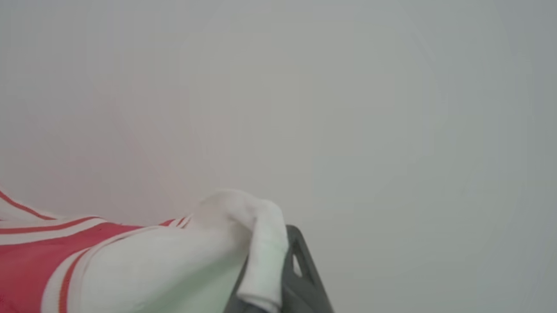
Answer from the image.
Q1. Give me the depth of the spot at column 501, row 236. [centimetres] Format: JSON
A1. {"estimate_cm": 28.2}

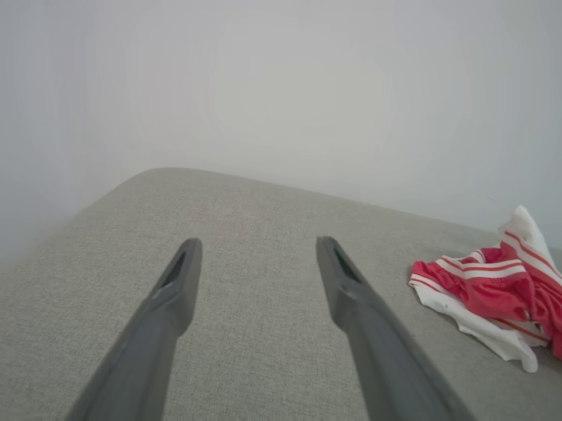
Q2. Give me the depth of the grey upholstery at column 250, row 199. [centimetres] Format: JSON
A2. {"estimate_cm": 43.8}

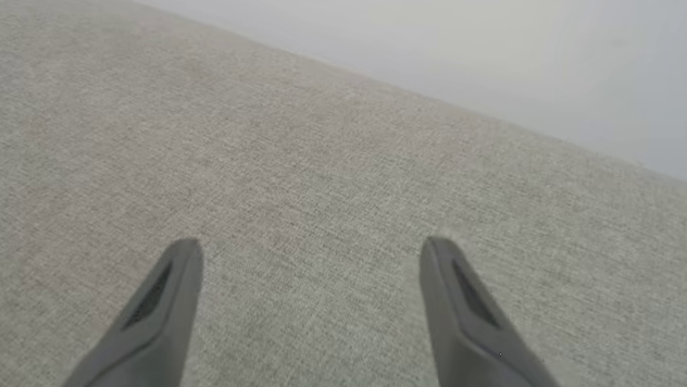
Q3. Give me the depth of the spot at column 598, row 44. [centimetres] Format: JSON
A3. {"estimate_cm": 38.9}

